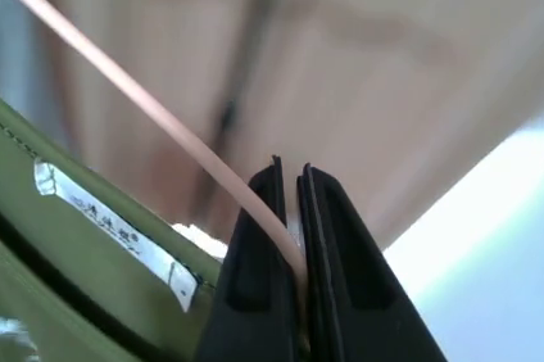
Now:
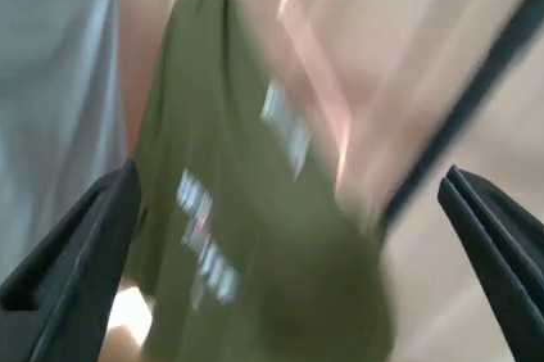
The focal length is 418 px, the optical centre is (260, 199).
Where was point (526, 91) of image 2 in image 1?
out of view
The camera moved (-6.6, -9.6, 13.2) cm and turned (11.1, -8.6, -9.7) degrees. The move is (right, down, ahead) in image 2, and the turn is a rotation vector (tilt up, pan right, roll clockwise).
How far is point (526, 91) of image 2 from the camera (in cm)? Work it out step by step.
Match in image 1: out of view, so can't triangulate
Estimated depth: about 55.9 cm
